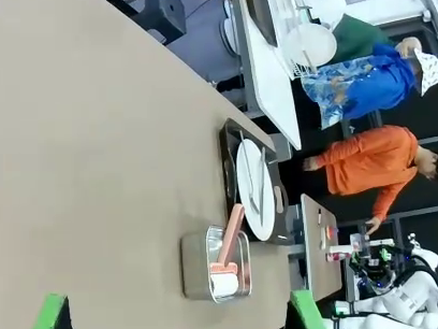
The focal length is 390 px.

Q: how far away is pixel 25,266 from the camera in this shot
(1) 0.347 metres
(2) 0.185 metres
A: (1)
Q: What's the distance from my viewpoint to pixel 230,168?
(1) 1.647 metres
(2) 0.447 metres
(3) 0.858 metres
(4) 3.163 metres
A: (3)
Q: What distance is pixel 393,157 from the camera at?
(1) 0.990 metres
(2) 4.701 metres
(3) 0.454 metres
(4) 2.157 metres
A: (4)
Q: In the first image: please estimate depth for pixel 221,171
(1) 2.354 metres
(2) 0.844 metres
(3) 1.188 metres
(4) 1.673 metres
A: (2)
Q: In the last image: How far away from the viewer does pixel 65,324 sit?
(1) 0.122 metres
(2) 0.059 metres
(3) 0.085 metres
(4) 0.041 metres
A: (1)
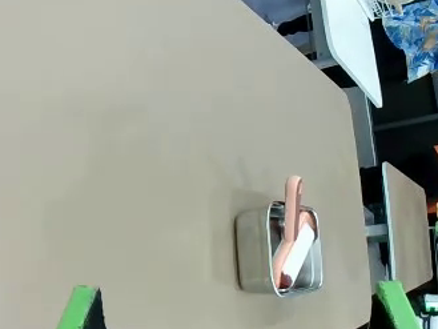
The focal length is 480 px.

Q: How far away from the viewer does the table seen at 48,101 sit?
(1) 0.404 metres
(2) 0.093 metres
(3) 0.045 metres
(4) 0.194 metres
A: (1)
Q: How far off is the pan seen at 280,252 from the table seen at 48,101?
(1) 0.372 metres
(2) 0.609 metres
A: (1)
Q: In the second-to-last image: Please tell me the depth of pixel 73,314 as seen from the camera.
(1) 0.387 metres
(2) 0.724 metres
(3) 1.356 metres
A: (1)
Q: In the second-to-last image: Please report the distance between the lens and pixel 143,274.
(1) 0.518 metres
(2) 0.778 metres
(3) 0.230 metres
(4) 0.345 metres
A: (1)
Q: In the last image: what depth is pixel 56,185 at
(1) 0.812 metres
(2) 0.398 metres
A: (2)
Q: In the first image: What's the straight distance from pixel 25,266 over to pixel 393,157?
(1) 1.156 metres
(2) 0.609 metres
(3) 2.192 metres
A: (3)
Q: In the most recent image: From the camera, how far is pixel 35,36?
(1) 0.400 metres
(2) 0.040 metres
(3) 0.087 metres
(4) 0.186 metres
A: (1)
